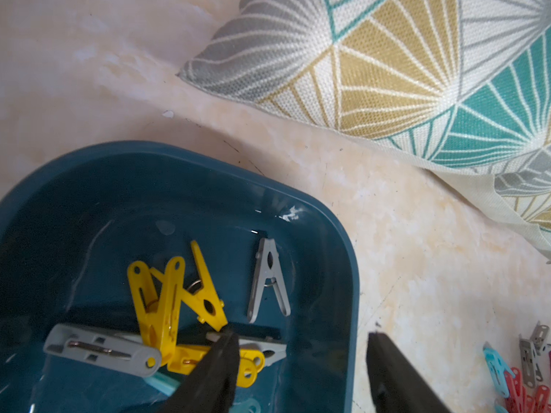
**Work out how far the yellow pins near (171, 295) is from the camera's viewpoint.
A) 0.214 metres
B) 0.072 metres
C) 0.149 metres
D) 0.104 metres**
C

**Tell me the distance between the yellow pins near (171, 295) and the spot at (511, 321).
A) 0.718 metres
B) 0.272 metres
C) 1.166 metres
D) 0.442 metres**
D

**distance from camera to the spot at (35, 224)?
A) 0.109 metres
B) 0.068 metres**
A

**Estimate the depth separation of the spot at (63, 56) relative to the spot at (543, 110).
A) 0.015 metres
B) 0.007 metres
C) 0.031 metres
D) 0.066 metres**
C

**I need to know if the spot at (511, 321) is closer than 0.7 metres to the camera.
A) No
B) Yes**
B

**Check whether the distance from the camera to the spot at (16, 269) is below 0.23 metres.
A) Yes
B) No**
A

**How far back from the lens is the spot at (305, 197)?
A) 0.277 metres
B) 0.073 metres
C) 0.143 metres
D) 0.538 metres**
C

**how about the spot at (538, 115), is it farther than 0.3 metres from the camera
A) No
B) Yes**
A

